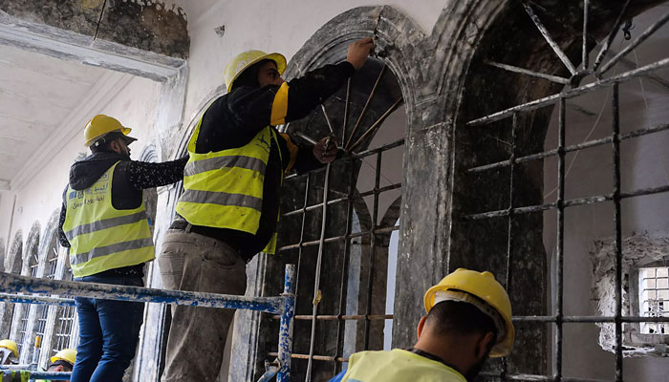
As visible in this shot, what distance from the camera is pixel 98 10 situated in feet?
18.7

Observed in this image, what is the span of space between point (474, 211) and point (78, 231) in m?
2.37

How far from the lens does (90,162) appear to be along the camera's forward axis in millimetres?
4062

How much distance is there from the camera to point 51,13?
18.1ft

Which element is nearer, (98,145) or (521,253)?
(521,253)

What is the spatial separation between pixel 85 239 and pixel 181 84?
8.06 ft

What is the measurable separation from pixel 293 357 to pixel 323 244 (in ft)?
2.39

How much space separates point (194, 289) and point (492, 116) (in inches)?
61.6

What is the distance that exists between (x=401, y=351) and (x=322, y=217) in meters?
2.88

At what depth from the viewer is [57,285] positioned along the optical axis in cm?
216

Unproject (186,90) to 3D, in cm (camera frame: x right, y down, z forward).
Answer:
(-128, -88, 598)

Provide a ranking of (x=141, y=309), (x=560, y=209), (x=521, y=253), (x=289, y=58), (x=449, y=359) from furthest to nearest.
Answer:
(x=289, y=58) > (x=141, y=309) > (x=521, y=253) > (x=560, y=209) > (x=449, y=359)

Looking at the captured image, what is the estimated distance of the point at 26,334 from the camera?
1152 cm

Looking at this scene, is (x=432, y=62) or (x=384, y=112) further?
(x=384, y=112)

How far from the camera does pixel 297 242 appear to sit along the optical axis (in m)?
4.41

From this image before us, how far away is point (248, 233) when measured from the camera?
3352 millimetres

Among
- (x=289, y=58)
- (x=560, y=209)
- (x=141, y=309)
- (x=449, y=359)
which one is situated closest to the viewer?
(x=449, y=359)

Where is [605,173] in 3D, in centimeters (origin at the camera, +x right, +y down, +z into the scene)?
(317, -21, 806)

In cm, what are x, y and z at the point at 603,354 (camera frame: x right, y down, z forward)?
(301, 183, 769)

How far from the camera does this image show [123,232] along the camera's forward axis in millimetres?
3994

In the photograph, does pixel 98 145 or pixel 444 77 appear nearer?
pixel 444 77

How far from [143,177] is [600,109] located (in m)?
5.43

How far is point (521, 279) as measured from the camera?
3.07 metres
